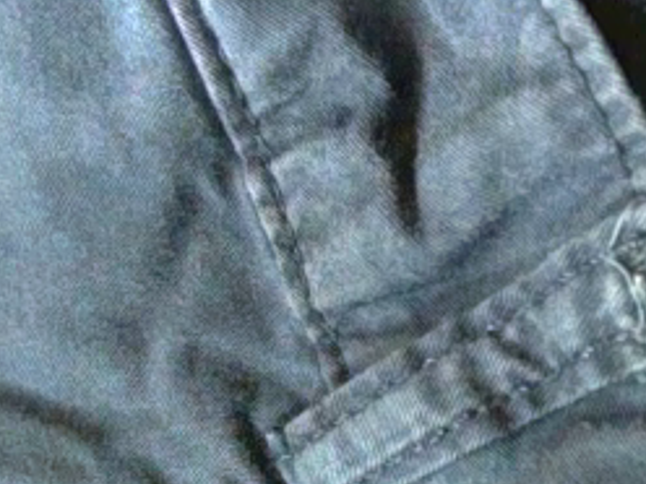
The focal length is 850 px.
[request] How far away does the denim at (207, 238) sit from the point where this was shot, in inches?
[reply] 4.0
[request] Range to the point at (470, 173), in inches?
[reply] 3.2
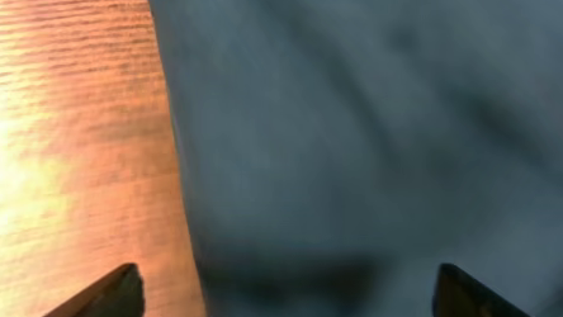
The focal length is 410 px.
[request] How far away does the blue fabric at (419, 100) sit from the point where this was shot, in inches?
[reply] 5.8
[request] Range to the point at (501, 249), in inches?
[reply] 6.7
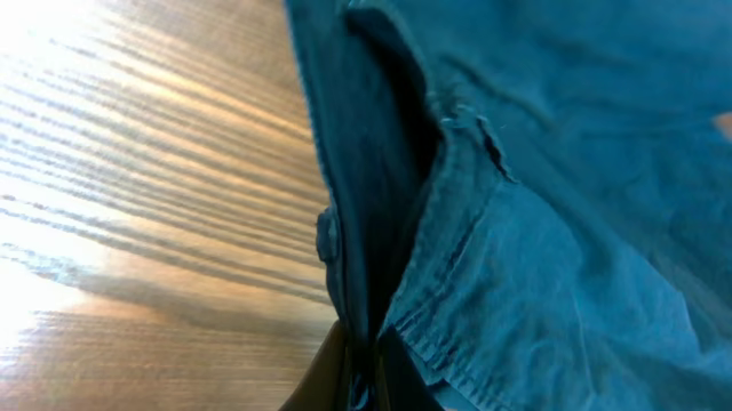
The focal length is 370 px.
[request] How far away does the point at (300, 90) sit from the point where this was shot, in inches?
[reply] 8.2
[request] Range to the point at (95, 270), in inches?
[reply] 7.6
